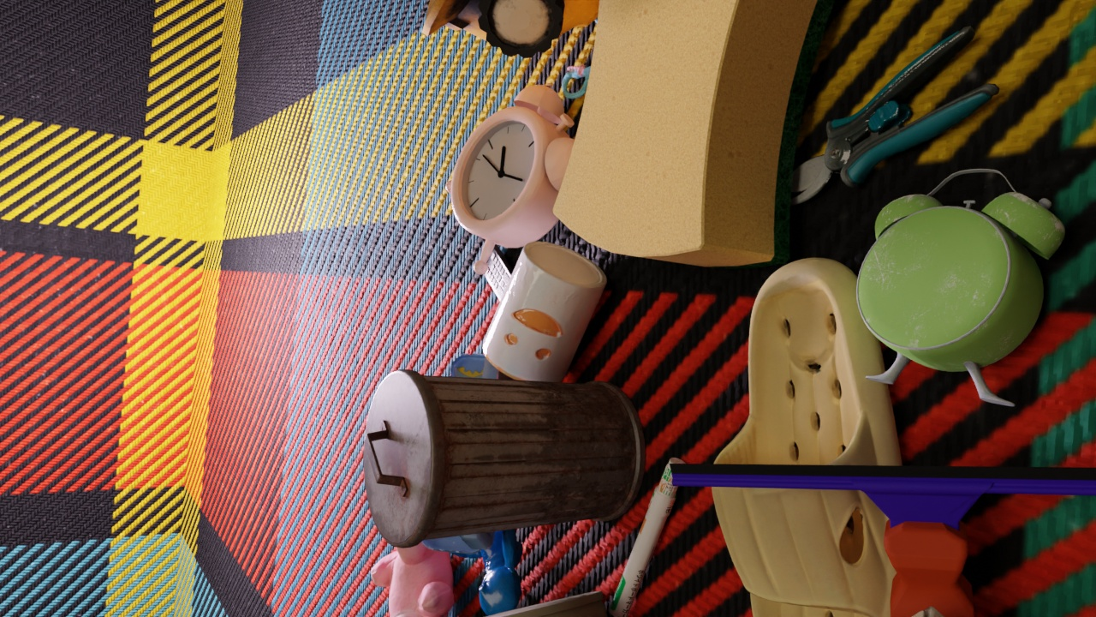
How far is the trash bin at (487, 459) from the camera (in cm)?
63.2
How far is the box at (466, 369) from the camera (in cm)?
75.6
